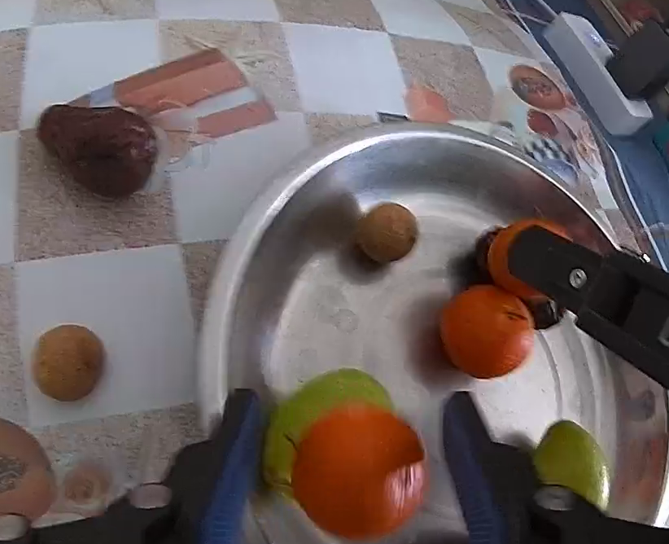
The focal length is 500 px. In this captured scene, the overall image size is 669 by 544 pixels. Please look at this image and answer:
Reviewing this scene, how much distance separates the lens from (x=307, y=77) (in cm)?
23.7

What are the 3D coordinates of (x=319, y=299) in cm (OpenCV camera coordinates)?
(-0.6, 1.1, 19.8)

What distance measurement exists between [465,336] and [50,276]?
0.522 ft

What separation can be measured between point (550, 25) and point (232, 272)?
377 mm

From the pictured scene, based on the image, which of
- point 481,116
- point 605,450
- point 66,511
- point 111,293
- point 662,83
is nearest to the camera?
point 66,511

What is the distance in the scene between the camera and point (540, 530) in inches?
2.77

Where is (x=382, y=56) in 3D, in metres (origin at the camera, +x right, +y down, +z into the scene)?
(0.026, -0.121, 0.261)

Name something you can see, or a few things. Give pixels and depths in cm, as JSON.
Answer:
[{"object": "blurred orange", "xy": [360, 471], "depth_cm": 12.5}, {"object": "longan", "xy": [67, 362], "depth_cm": 13.7}, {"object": "avocado", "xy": [99, 149], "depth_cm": 15.9}, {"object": "steel bowl", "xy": [258, 251], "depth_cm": 16.5}, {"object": "green fruit", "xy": [331, 397], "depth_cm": 15.1}]

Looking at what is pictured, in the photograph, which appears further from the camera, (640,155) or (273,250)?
(640,155)

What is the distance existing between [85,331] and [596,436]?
9.30 inches

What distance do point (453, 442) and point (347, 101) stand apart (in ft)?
0.61

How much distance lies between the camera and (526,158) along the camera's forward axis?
9.23 inches

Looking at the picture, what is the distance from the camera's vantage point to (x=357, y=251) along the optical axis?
8.36 inches

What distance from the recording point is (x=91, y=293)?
0.17m

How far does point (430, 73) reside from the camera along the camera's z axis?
27.2cm

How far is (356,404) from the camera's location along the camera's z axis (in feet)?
0.48

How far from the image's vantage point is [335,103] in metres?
0.24

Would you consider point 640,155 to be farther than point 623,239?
Yes
